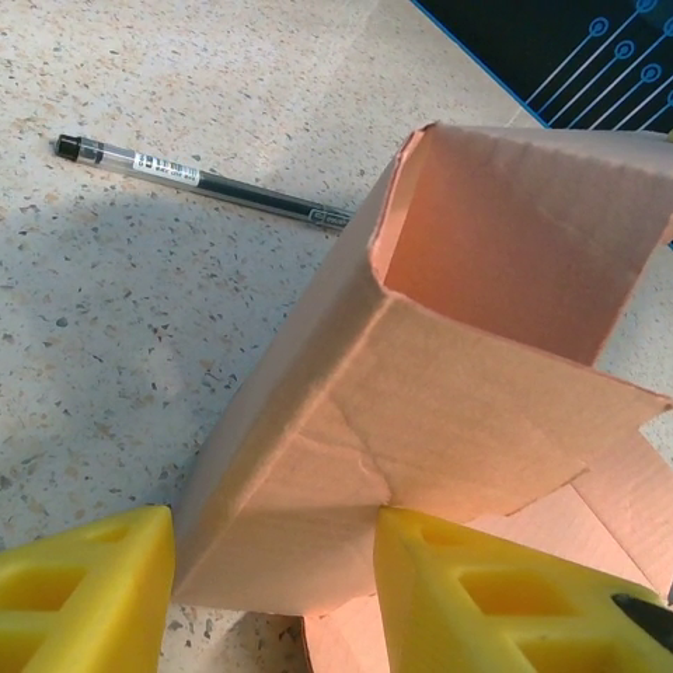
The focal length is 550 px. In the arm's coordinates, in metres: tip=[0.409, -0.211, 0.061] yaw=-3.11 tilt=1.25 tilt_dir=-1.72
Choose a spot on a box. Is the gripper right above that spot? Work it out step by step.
Box: pixel (449, 407)
Where the gripper would land: (273, 536)
Offset right in the picture ≈ 0.006 m
Offset up in the picture ≈ 0.005 m
Picture right, in the arm's axes = (cos(yaw), sin(yaw)) = (cos(-3.11), sin(-3.11)) = (-1.000, -0.032)
Picture up, in the arm's axes = (-sin(yaw), cos(yaw)) = (0.032, -1.000)
Move = offset right × picture right + offset up × picture up = 0.006 × (-1.000, -0.032) + 0.005 × (0.032, -1.000) = (-0.006, -0.005) m
Goal = tip + move = (0.409, -0.211) + (-0.006, -0.005) = (0.403, -0.216) m
Length of the move = √((-0.006)² + (-0.005)²) = 0.008 m
Lined up (within 0.02 m)? 0.008 < 0.02, so yes
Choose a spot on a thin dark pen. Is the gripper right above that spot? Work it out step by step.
Thin dark pen: pixel (204, 178)
Where the gripper would land: (273, 536)
Offset right in the picture ≈ -0.011 m
Offset up in the picture ≈ 0.152 m
Picture right, in the arm's axes = (cos(yaw), sin(yaw)) = (cos(-3.11), sin(-3.11)) = (-1.000, -0.032)
Picture up, in the arm's axes = (-sin(yaw), cos(yaw)) = (0.032, -1.000)
Move = offset right × picture right + offset up × picture up = -0.011 × (-1.000, -0.032) + 0.152 × (0.032, -1.000) = (0.016, -0.152) m
Goal = tip + move = (0.409, -0.211) + (0.016, -0.152) = (0.425, -0.363) m
Length of the move = √(0.016² + (-0.152)²) = 0.153 m
Lined up (within 0.02 m)? 0.153 ≥ 0.02, so no
